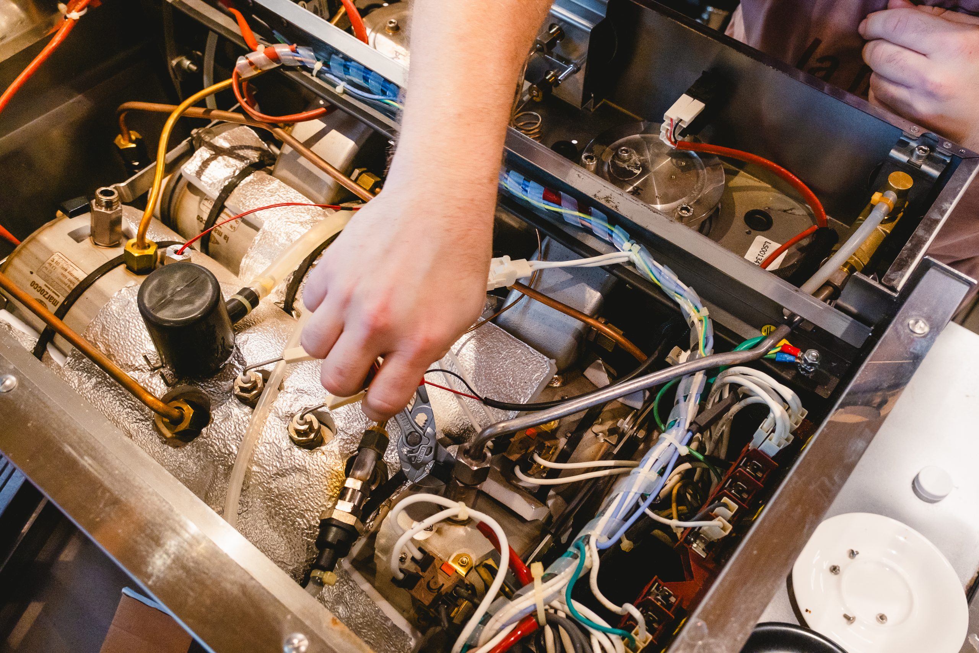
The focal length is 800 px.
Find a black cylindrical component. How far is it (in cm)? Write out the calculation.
Pixel: (187, 318)
Endpoints: (165, 265), (210, 374)
Size in pixels = sqrt((210 - 165)^2 + (374 - 265)^2) = 118 px
Real size ≈ 6.4 cm
Depth = focal length * real size / size in pixels = 800 * 6.4 / 118 = 43.4 cm
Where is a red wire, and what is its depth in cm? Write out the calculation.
Pixel: (263, 207)
Endpoints: (177, 251), (357, 207)
Size in pixels = sqrt((357 - 177)^2 + (251 - 207)^2) = 185 px
Real size ≈ 12.7 cm
Depth = focal length * real size / size in pixels = 800 * 12.7 / 185 = 54.9 cm
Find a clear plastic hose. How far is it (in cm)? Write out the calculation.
Pixel: (257, 427)
Endpoints: (225, 519), (308, 254)
Size in pixels = sqrt((308 - 225)^2 + (519 - 254)^2) = 278 px
Real size ≈ 15.9 cm
Depth = focal length * real size / size in pixels = 800 * 15.9 / 278 = 45.8 cm
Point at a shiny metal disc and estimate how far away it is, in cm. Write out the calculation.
Pixel: (657, 171)
Endpoints: (591, 141), (719, 201)
Size in pixels = sqrt((719 - 591)^2 + (201 - 141)^2) = 141 px
Real size ≈ 9.6 cm
Depth = focal length * real size / size in pixels = 800 * 9.6 / 141 = 54.5 cm
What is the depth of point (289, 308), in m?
0.522
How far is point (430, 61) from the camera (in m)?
0.378
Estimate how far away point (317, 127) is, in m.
0.572
